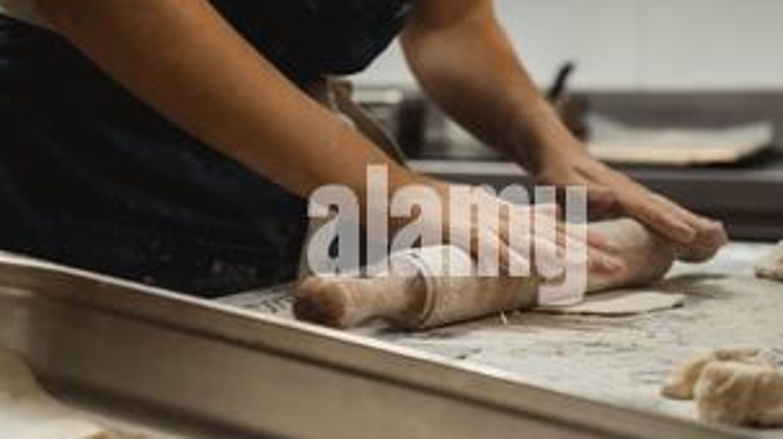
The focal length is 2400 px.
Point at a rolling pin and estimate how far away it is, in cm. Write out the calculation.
Location: (463, 295)
Opposite edges: (295, 311), (673, 254)
Size in the image = √((673 - 295)² + (311 - 254)²) = 382 px
Physical size ≈ 33.2 cm
Depth = focal length × physical size / size in the image = 2400 × 33.2 / 382 = 208.6 cm
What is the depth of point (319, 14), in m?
2.47
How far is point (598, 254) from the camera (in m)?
2.26
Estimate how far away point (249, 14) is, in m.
2.43
